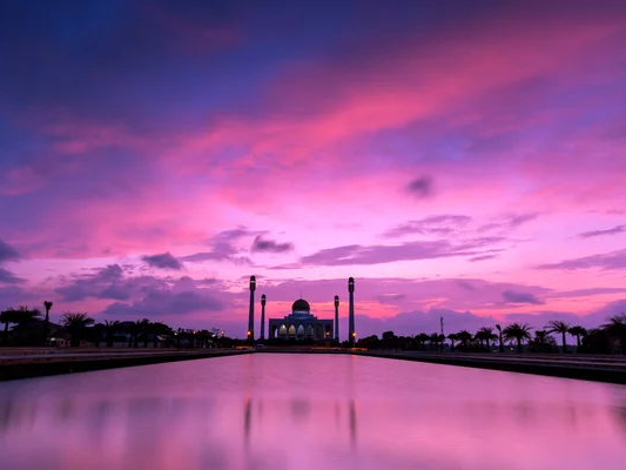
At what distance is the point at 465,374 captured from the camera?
34331mm

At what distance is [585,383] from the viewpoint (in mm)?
26098

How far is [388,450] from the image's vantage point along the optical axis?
31.6ft

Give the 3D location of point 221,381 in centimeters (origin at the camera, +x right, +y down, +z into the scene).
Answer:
(-429, 686, 2582)

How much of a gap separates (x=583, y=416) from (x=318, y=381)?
14.0 metres

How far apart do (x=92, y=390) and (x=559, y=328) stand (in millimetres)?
58827

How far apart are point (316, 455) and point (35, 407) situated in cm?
913

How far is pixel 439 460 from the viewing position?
29.4 feet

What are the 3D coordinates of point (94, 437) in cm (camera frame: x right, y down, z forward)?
(-408, 379, 1024)

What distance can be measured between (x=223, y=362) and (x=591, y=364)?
3062 cm

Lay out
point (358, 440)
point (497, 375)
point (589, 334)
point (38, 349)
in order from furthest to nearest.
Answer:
point (589, 334), point (38, 349), point (497, 375), point (358, 440)

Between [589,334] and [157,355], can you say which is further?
[589,334]

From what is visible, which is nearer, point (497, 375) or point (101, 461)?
point (101, 461)

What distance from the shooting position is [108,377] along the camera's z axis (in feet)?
88.0

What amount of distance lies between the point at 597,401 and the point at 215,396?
12426 mm

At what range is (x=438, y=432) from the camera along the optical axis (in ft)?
37.7

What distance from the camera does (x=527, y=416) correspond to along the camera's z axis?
1423cm

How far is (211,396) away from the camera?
1831cm

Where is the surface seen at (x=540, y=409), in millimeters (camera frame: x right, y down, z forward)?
(6416, 4925, 15770)

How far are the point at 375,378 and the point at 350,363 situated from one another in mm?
23300

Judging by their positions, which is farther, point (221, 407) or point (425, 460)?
point (221, 407)

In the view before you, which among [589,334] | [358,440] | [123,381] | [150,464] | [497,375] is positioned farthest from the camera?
[589,334]

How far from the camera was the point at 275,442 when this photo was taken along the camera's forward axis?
400 inches
